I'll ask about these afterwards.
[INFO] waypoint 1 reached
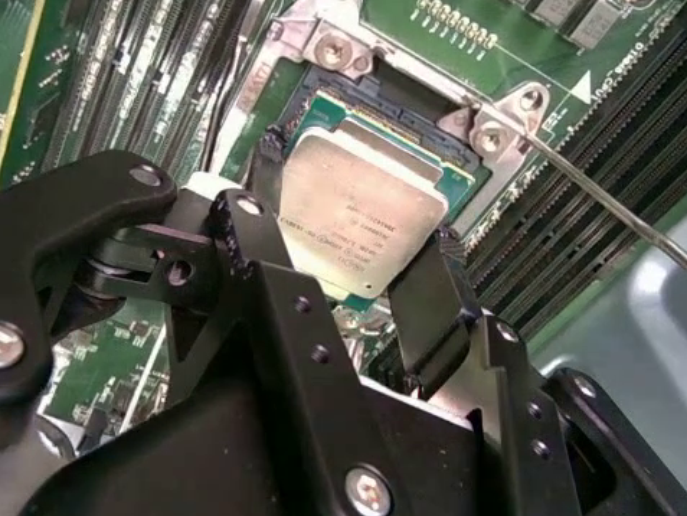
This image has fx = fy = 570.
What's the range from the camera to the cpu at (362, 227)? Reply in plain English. Depth: 14.8 cm.
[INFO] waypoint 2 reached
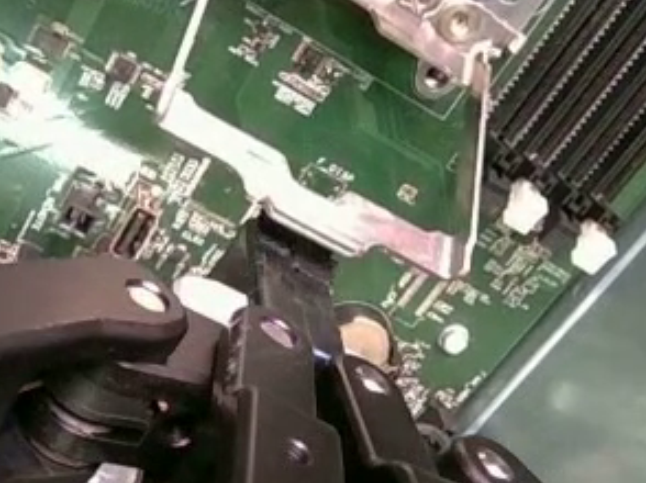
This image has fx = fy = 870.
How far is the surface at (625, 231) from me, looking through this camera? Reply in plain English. The camera is 22.2 cm from the surface at (625, 231).
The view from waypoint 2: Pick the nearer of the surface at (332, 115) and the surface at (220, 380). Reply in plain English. That would be the surface at (220, 380).
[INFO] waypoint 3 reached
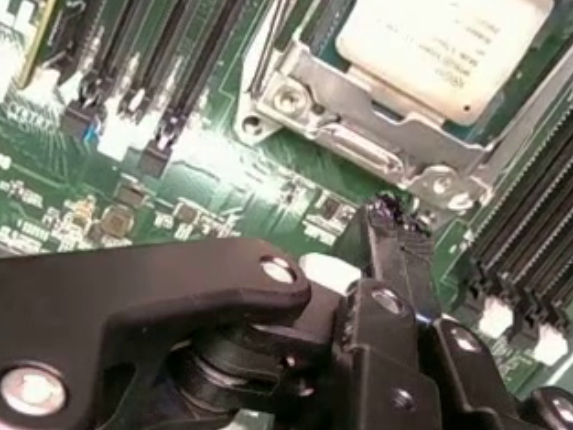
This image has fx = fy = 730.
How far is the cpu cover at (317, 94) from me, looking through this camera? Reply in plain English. 18.8 cm.
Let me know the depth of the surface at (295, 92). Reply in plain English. Depth: 18.8 cm.
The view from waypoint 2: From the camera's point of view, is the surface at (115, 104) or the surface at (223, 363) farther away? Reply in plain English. The surface at (115, 104) is the more distant one.
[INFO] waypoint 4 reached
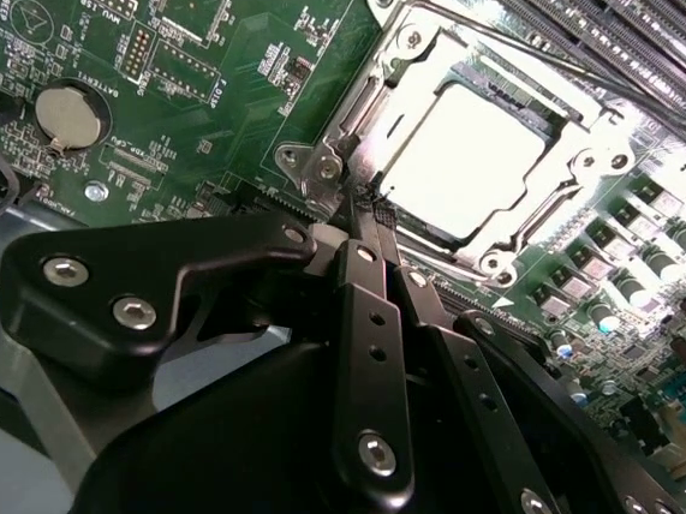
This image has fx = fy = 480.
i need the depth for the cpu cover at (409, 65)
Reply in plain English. Approximately 13.6 cm.
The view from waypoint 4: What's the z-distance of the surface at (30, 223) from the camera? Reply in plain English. Around 16.2 cm.
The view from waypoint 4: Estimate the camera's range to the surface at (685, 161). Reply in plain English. 16.0 cm.
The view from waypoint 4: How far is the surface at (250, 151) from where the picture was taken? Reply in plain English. Its depth is about 15.7 cm.
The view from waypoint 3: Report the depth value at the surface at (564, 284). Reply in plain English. 21.1 cm.
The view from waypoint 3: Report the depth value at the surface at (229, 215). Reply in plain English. Around 21.0 cm.
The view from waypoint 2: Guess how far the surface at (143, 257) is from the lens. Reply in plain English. The depth is 20.9 cm.
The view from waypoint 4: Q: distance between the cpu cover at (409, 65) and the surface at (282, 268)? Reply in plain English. roughly 7.3 cm
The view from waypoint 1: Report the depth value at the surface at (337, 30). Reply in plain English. Maybe 13.0 cm.
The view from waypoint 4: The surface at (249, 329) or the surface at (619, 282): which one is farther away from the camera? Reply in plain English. The surface at (619, 282) is farther.
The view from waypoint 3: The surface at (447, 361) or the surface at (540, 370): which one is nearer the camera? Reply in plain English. Closer: the surface at (447, 361)
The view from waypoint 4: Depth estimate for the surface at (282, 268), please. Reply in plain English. Looks like 10.5 cm.
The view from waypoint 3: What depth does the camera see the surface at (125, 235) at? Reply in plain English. Roughly 21.2 cm.
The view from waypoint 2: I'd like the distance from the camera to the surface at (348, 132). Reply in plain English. Somewhere near 20.4 cm.
